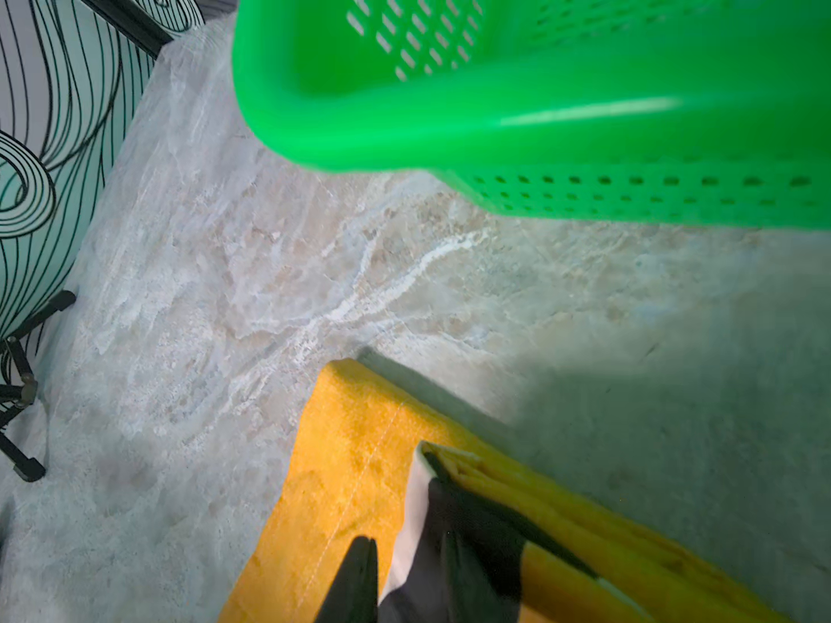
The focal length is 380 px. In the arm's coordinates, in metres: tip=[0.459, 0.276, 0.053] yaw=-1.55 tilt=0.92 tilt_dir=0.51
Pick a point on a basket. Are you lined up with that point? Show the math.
Basket: pixel (555, 118)
Going straight down, the gripper lands at: (424, 550)
Error right in the image ≈ 0.051 m
Error up in the image ≈ 0.068 m
Image right, in the arm's axes = (cos(yaw), sin(yaw)) = (cos(-1.55), sin(-1.55)) = (0.021, -1.000)
Image up, in the arm's axes = (-sin(yaw), cos(yaw)) = (1.000, 0.021)
Move = error right * image right + error up * image up = 0.051 * (0.021, -1.000) + 0.068 * (1.000, 0.021) = (0.069, -0.050) m
Goal = tip + move = (0.459, 0.276) + (0.069, -0.050) = (0.528, 0.226) m
Length of the move = sqrt(0.069^2 + (-0.050)^2) = 0.085 m
Lined up (within 0.02 m)? 0.085 >= 0.02, so no
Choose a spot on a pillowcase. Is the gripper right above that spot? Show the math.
Pillowcase: pixel (346, 475)
Going straight down, the gripper lands at: (424, 550)
Error right in the image ≈ -0.052 m
Error up in the image ≈ 0.018 m
Image right, in the arm's axes = (cos(yaw), sin(yaw)) = (cos(-1.55), sin(-1.55)) = (0.021, -1.000)
Image up, in the arm's axes = (-sin(yaw), cos(yaw)) = (1.000, 0.021)
Move = error right * image right + error up * image up = -0.052 * (0.021, -1.000) + 0.018 * (1.000, 0.021) = (0.017, 0.052) m
Goal = tip + move = (0.459, 0.276) + (0.017, 0.052) = (0.476, 0.328) m
Length of the move = sqrt(0.017^2 + 0.052^2) = 0.055 m
Lined up (within 0.02 m)? 0.055 >= 0.02, so no
